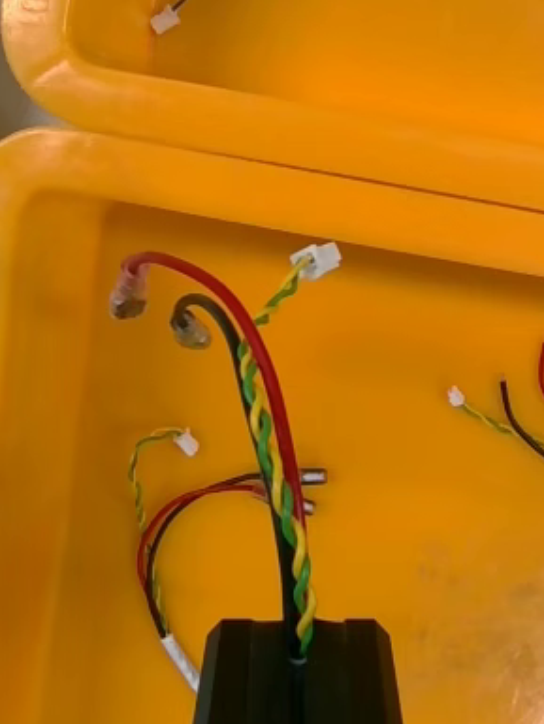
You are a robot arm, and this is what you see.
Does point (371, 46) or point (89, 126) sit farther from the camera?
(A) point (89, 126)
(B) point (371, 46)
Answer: (B)
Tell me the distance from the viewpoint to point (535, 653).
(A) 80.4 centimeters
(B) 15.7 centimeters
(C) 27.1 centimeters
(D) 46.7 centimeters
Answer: (C)
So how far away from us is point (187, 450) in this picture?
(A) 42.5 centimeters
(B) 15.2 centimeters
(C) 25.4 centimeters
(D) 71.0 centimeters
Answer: (C)
